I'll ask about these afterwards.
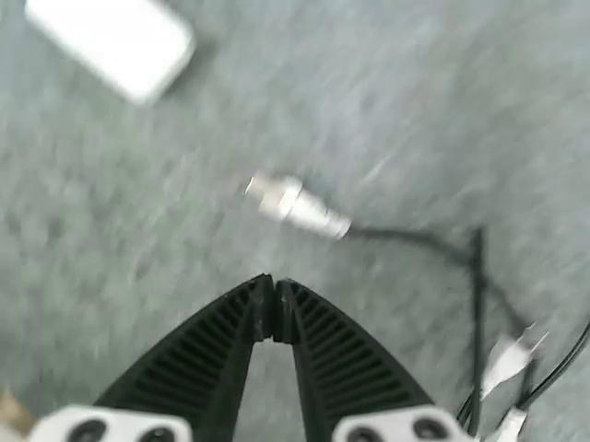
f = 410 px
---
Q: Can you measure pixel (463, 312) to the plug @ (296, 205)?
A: 111 mm
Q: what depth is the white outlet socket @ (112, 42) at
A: 142 mm
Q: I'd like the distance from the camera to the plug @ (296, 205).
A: 193 mm
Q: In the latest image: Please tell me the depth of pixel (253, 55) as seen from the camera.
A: 174 mm
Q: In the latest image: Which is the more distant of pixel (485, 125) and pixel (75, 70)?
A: pixel (485, 125)
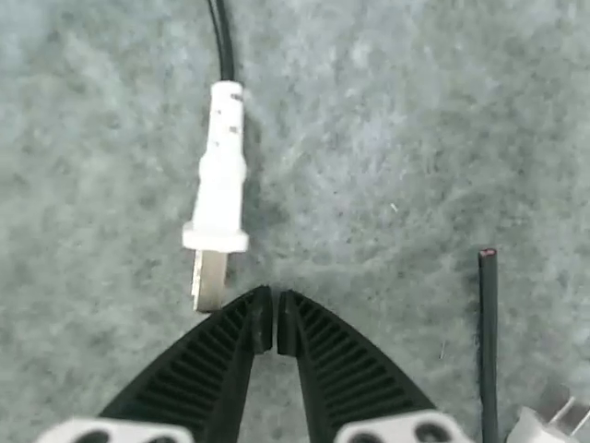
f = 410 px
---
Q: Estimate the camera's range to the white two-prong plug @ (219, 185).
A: 121 mm
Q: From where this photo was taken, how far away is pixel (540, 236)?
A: 155 mm
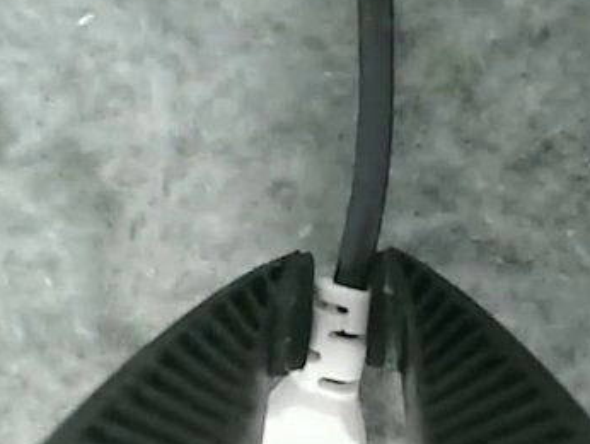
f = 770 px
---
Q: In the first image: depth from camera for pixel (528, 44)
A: 197 mm
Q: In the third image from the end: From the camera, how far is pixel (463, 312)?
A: 226 mm
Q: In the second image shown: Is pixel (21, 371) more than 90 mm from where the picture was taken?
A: yes
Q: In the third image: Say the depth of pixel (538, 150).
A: 117 mm
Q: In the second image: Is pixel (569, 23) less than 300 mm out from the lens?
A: yes
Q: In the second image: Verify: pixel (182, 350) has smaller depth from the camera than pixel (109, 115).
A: yes
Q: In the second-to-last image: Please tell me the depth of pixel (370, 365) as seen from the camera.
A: 96 mm
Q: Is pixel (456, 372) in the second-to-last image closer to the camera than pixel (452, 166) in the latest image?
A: no
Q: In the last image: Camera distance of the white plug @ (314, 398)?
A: 127 mm
